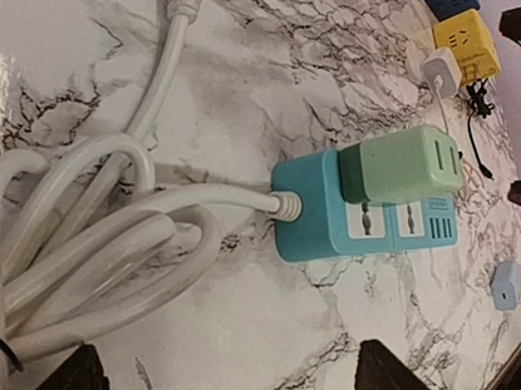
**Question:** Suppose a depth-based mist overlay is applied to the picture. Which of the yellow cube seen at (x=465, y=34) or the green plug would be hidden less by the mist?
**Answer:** the green plug

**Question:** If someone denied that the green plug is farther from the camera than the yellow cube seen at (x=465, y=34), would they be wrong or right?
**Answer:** right

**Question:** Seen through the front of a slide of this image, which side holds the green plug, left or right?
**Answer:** right

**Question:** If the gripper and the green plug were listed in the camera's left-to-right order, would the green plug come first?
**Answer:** no

